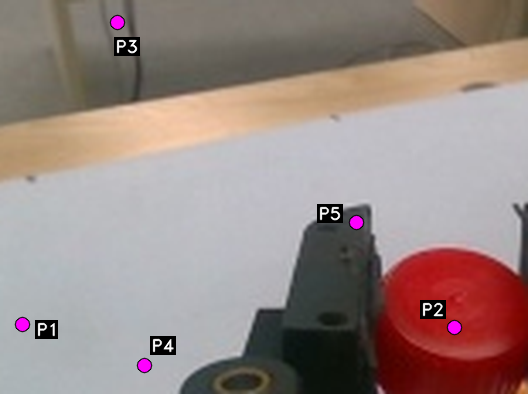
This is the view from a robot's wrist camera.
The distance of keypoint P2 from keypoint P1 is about 29.7 centimeters.
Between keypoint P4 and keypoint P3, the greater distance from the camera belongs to keypoint P3.
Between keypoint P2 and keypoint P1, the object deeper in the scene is keypoint P1.
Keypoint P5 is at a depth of 11.0 centimeters.
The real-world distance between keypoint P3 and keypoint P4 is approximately 145.9 centimeters.
